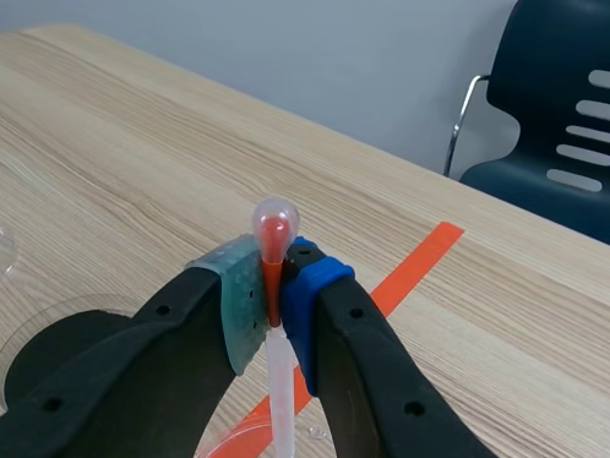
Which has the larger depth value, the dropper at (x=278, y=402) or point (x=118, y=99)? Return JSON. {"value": "point (x=118, y=99)"}
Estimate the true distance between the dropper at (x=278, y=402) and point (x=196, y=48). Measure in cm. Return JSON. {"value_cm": 101.2}
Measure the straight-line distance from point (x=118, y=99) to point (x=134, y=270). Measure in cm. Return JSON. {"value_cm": 28.2}
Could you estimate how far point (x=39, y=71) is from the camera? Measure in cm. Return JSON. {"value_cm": 58.8}
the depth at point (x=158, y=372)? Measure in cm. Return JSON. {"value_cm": 7.9}
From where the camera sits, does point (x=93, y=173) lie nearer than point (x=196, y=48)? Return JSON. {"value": true}
